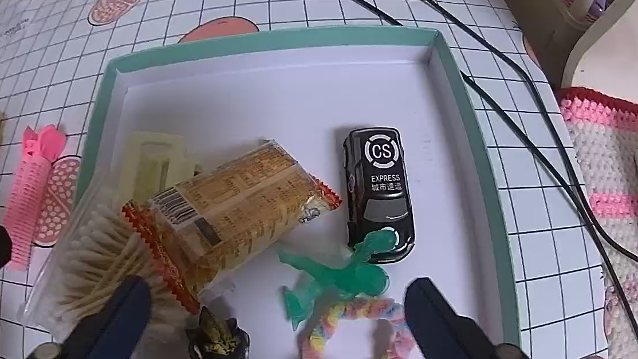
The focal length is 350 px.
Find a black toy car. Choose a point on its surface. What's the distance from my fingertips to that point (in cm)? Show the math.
Where the fingertips would meet: at (277, 278), depth ≈ 12.9 cm
Black toy car: at (374, 156), depth ≈ 17.0 cm
Forward = object depth - fingertip depth = 17.0 - 12.9 = 4.1 cm
Right of the fingertips ≈ 4.9 cm
Down from the fingertips ≈ -4.9 cm
Total distance = √(forward² + right² + down²) = √(4.1² + 4.9² + (-4.9)²) = 8.1 cm
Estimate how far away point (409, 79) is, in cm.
22.0
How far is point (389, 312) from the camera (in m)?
0.15
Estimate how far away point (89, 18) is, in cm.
30.0
